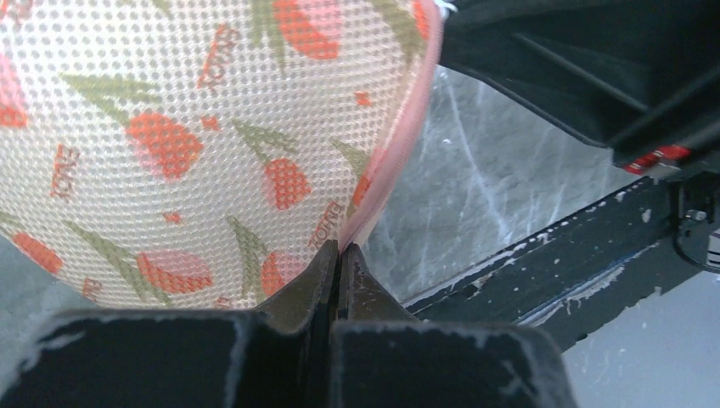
Camera-to-spot at [632, 338] range (centimeters)?
33.6
I'd like the distance from the camera to the spot at [246, 218]. Report lengths in centimeters.
14.1
Which is closest to the camera between the spot at [161, 294] and the spot at [587, 202]?
spot at [161, 294]
How far does the spot at [662, 135] lie from the point of view of this shot (centimeters)?
11.0
Report the point-to-point distance between the spot at [161, 294] and the spot at [662, 135]. Report lengths in centimeters.
18.5
Say how far the spot at [632, 338] is from the spot at [587, 202]. Report lengths in centimeters.
15.8
How far is the spot at [286, 166] located from the spot at [246, 218] (centimeters)?
2.5
